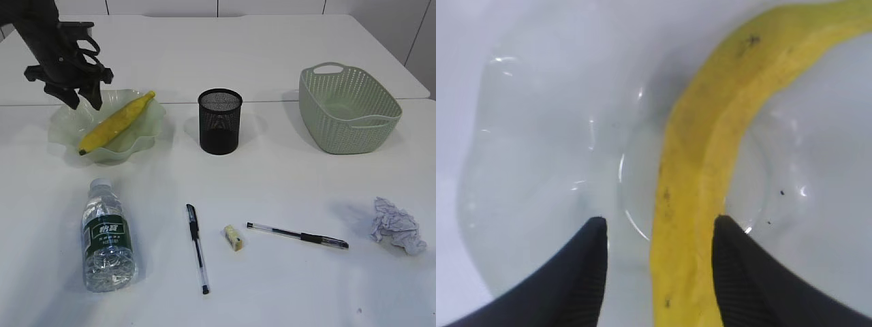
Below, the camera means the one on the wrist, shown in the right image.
Input: Is the pale-green plate near <539, 136> left or right of the gripper, and by how much?
[A] right: 5.9 centimeters [B] left: 5.9 centimeters
Output: [B]
Input: Is the banana near <709, 156> left or right of the gripper, and by how much?
[A] right: 2.3 centimeters [B] left: 2.3 centimeters
Output: [A]
Input: If the gripper moves 11 centimeters in the direction it points, is it still short of the banana near <709, 156>, or not?
[A] Yes [B] No
Output: [B]
Input: How much reach is still needed along the approach axis to get level with the pale-green plate near <539, 136>?
[A] 5.6 centimeters [B] 3.7 centimeters
Output: [A]
